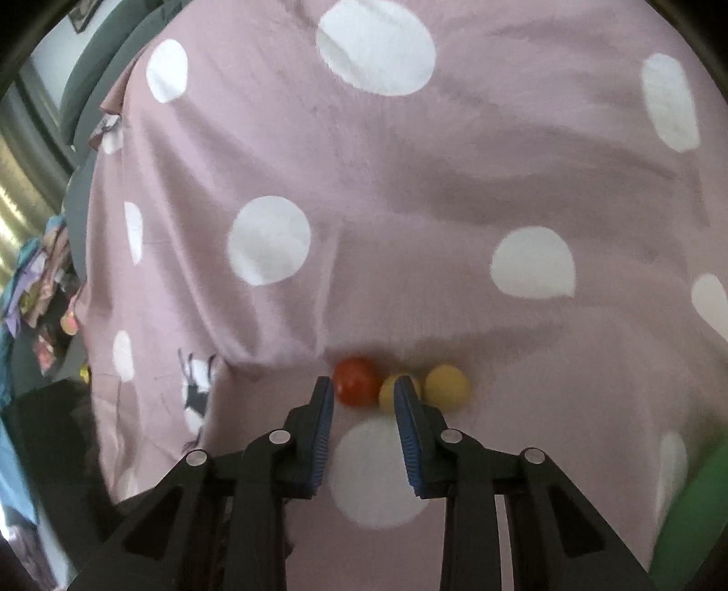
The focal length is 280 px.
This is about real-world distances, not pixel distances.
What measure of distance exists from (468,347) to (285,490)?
125mm

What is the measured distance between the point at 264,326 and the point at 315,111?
149mm

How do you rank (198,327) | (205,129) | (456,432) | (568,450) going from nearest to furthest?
(456,432)
(568,450)
(205,129)
(198,327)

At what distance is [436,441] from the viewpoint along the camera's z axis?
78 mm

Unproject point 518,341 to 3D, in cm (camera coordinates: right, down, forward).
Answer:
(8.9, 1.7, 14.3)

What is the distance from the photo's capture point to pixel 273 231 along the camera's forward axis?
19.8 cm

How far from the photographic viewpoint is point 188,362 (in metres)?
0.23

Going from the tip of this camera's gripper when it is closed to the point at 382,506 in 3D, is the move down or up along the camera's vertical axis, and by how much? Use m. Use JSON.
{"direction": "down", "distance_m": 0.078}

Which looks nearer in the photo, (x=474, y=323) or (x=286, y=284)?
(x=474, y=323)

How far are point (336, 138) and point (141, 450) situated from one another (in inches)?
14.22

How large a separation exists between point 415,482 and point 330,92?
0.20 meters

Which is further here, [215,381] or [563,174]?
[215,381]

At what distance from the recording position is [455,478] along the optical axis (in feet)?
0.21

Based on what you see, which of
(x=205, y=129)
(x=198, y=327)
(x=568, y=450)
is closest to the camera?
(x=568, y=450)

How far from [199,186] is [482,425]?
0.27 m

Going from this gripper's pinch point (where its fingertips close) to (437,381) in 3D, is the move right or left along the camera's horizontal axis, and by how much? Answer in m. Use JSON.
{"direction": "right", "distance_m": 0.040}

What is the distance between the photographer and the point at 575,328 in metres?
0.13

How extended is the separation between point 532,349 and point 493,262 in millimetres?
72

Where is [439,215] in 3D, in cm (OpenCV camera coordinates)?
(5.3, -6.7, 18.2)

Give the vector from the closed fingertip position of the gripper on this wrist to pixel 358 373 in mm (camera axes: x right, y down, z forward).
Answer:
(-4, 0, 33)

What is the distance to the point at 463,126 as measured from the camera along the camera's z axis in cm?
12.7

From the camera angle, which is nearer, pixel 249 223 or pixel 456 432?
pixel 456 432

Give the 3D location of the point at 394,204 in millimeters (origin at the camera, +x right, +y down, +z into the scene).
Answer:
(22, -74, 184)

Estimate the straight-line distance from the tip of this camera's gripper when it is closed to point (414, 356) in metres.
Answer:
0.04

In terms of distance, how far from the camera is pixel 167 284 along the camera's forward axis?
8.61 inches

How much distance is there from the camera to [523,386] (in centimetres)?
14.0

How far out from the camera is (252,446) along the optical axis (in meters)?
0.07
